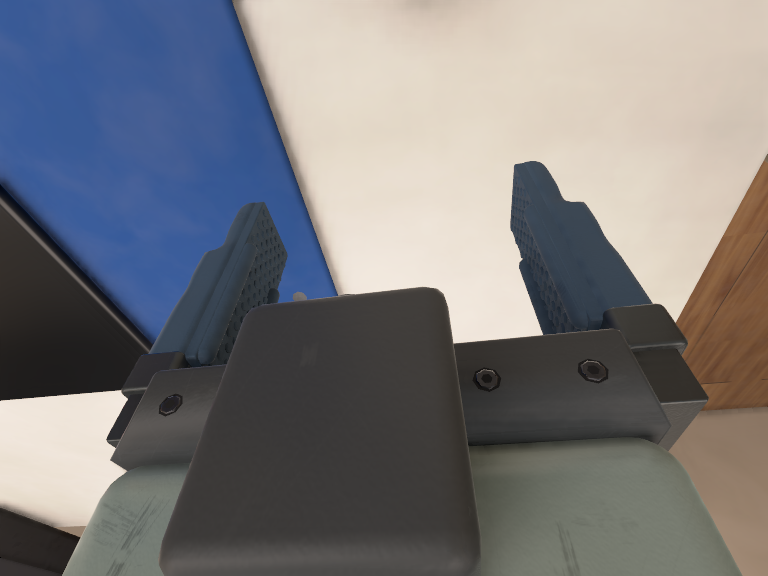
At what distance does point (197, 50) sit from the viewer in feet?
0.691

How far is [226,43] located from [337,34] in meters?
0.060

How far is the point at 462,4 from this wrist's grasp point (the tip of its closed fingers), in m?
0.134

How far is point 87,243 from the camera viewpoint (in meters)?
0.305

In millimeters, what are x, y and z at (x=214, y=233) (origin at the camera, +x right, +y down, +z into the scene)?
(-130, -42, 297)

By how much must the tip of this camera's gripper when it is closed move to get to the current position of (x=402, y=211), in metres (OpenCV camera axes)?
(0.012, -0.028, 0.137)

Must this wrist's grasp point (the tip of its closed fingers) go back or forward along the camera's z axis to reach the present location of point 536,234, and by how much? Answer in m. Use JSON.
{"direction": "back", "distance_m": 0.043}

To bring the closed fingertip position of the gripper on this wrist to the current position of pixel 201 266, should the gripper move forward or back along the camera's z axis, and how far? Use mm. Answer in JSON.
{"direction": "back", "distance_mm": 30}

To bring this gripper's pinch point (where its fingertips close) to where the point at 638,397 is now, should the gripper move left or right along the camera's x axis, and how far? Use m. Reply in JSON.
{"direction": "right", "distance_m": 0.038}

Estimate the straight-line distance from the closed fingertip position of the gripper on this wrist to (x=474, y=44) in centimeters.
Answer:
13.1

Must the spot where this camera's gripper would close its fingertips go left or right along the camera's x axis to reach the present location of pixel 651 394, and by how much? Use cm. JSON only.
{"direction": "right", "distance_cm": 4.0}

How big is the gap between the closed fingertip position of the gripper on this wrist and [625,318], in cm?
9.5

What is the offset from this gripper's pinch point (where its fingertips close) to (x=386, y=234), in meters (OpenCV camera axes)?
(0.000, -0.013, 0.152)

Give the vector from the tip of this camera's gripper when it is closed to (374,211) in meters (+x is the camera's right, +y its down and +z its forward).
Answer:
(-0.010, -0.028, 0.137)

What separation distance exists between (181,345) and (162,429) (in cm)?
3.3

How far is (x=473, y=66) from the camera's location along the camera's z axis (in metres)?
0.223

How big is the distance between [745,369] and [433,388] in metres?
2.325

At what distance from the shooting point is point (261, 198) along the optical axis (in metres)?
0.275

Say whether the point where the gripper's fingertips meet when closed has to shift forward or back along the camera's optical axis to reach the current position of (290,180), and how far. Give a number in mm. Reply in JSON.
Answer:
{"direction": "forward", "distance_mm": 110}

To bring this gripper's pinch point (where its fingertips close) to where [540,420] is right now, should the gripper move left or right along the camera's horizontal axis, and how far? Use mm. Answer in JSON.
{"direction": "right", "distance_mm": 23}
